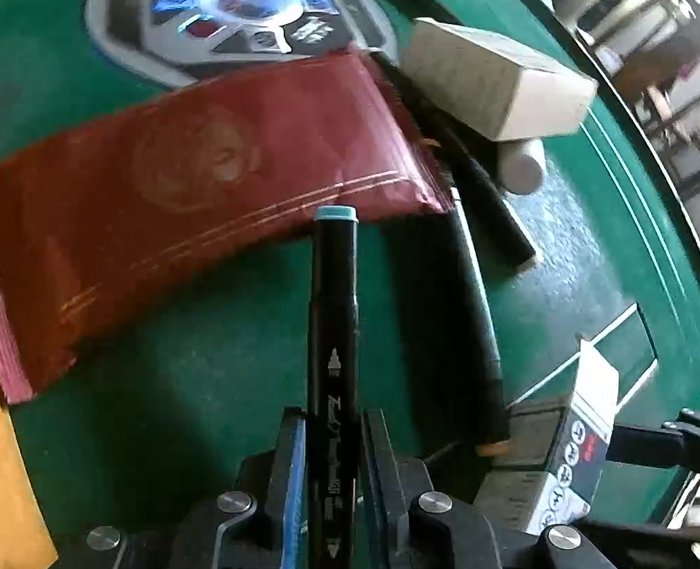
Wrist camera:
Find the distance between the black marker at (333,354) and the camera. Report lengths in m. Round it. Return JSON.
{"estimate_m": 0.11}
